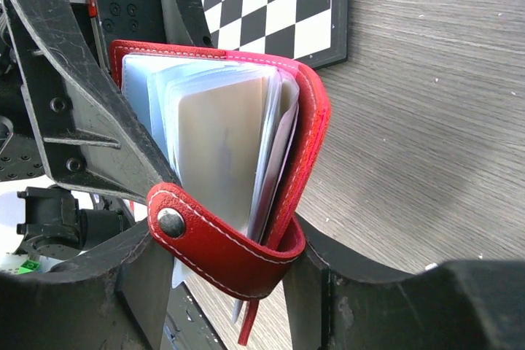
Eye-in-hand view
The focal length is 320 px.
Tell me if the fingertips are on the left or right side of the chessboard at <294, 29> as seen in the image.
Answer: left
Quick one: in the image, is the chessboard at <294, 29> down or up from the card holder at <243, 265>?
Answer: up
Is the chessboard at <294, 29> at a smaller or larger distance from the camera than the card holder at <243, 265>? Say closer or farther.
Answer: farther
